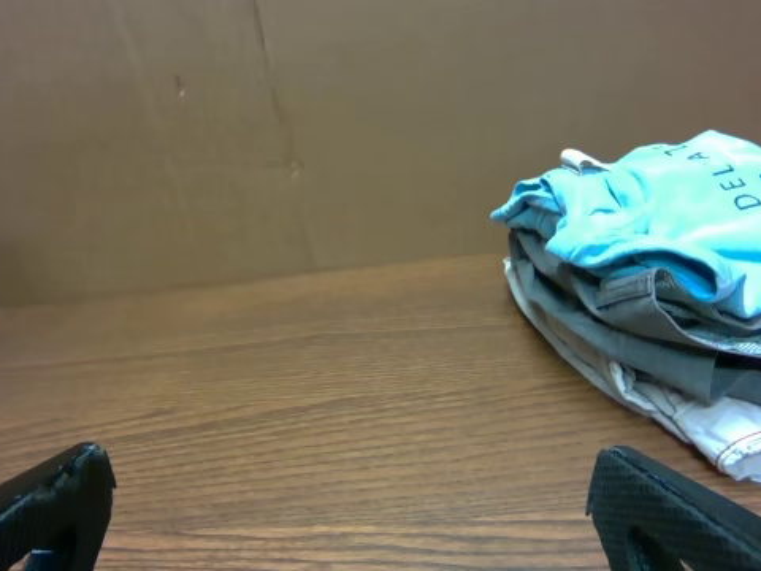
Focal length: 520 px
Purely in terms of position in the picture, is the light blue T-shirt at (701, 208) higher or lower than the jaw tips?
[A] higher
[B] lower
A
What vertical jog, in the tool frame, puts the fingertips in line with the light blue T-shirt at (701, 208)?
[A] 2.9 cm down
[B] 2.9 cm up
A
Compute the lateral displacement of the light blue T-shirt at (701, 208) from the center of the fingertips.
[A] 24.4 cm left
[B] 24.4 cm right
B
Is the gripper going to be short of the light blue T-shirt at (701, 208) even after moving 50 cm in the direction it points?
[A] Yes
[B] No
B
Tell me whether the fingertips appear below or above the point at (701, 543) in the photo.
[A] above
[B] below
A
